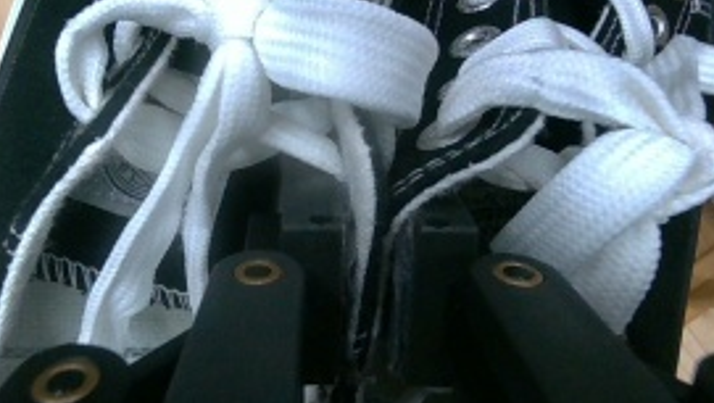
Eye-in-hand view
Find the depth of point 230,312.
7 centimetres
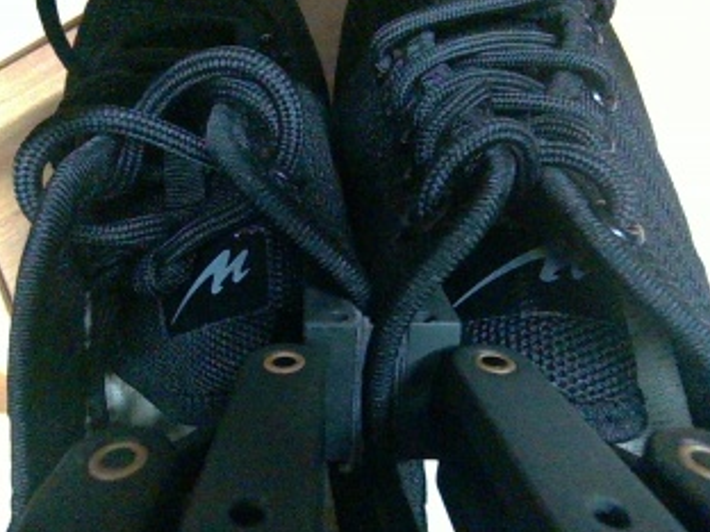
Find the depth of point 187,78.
9 centimetres
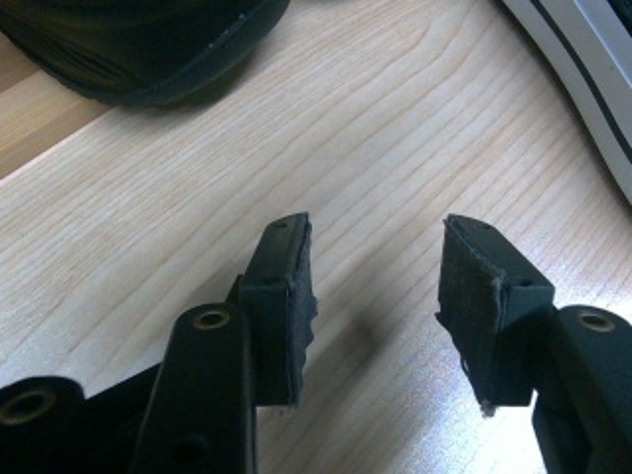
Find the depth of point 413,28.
17 centimetres
